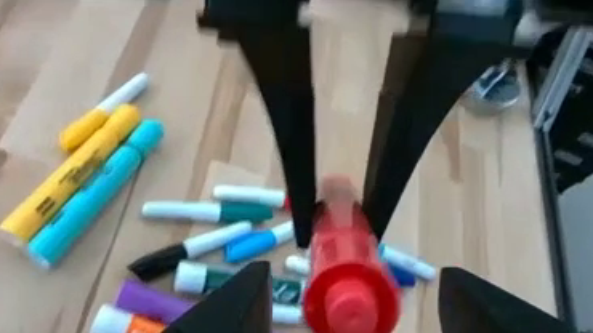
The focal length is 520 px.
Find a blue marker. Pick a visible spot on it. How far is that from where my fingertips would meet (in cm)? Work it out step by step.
Where the fingertips would meet: at (363, 287), depth ~ 11.0 cm
Blue marker: at (48, 247), depth ~ 29.4 cm
Ahead = object depth - fingertip depth = 29.4 - 11.0 = 18.4 cm
Right of the fingertips ~ -16.2 cm
Down from the fingertips ~ 1.0 cm
Total distance = sqrt(ahead**2 + right**2 + down**2) = sqrt(18.4**2 + (-16.2)**2 + 1.0**2) = 24.5 cm
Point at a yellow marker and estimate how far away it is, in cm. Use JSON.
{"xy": [31, 215], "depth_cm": 29.8}
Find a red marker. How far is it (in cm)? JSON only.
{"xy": [351, 296], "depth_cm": 9.3}
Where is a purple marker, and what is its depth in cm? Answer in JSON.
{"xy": [141, 298], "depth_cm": 30.3}
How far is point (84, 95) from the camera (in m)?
0.366
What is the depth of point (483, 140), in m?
0.515
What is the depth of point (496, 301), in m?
0.087
